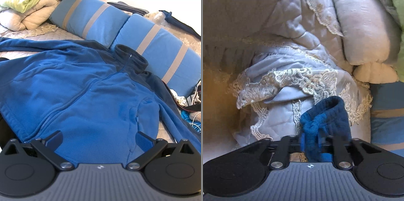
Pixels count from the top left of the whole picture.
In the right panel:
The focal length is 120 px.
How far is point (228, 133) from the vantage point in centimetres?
35.6

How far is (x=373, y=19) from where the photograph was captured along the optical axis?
0.716ft

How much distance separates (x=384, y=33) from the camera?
0.217m

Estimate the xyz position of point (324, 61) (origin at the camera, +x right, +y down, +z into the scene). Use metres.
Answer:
(0.047, -0.092, 0.252)

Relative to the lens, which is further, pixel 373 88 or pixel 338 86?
pixel 373 88

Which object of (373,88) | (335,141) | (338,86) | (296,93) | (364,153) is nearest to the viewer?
(364,153)

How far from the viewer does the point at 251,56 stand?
21.2 centimetres

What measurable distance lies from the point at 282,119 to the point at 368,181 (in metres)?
0.162

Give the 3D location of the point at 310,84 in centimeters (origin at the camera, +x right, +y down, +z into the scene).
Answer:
(1.3, -2.7, 19.5)

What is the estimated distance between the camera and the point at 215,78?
24.2 cm

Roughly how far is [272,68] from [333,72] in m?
0.120

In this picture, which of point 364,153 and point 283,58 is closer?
point 364,153

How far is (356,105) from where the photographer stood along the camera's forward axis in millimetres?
340

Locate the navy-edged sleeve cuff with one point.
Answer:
(326, 117)

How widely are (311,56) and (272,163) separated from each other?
0.723 ft

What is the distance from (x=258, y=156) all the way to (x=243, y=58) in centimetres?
21.9

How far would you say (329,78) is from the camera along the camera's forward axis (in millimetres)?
215

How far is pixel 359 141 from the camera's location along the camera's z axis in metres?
0.079
